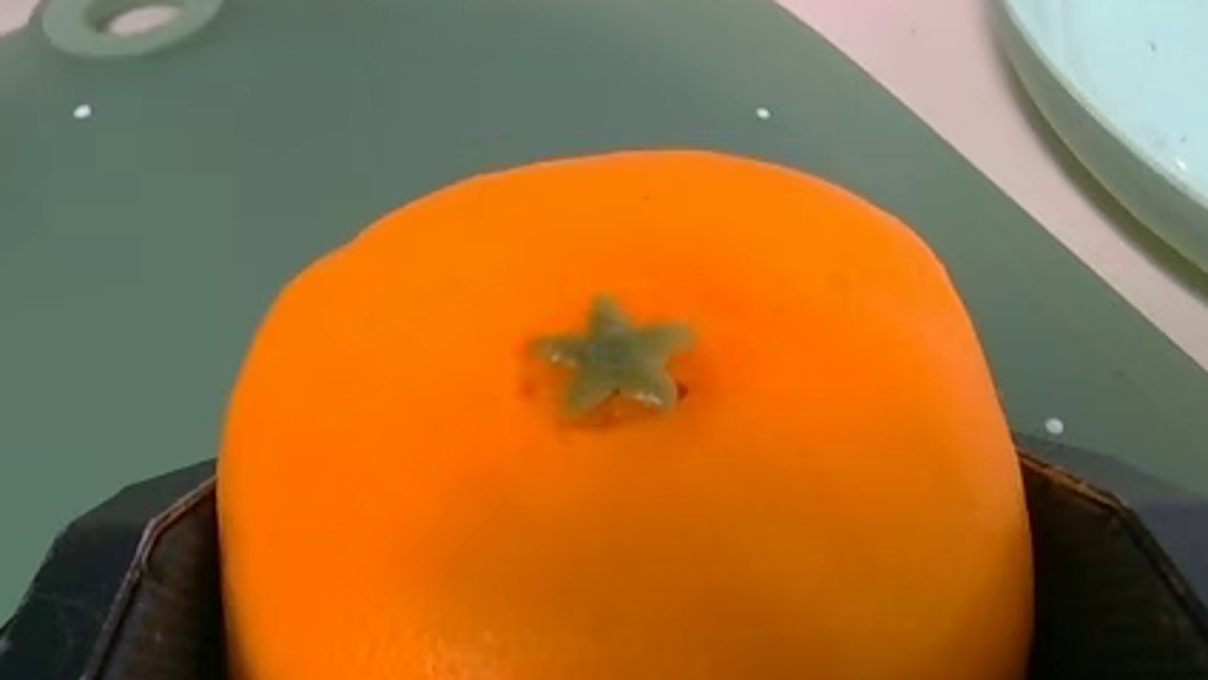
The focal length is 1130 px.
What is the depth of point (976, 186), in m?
0.17
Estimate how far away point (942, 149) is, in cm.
17.8
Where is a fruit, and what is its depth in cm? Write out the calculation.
Position in the image: (623, 499)
Opposite edges: (225, 594), (1027, 537)
Span in pixels = √((1027 - 225)² + (594 - 537)²) = 804 px
Real span ≈ 5.4 cm
Depth = focal length × real span / span in pixels = 1130 × 5.4 / 804 = 7.6 cm
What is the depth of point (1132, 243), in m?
0.17
